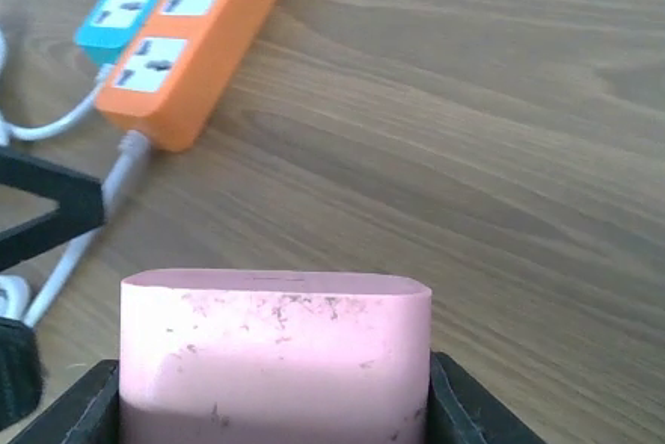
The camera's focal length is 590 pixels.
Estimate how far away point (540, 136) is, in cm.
22.2
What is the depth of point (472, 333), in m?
0.20
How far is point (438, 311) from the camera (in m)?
0.20
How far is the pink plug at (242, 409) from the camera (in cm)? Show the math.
Real size ≈ 3.9 cm
Edges: (121, 407), (424, 414)
Size in the image = √((424 - 121)² + (414 - 407)²) = 303 px
Depth = focal length × real size / size in the image = 590 × 3.9 / 303 = 7.6 cm
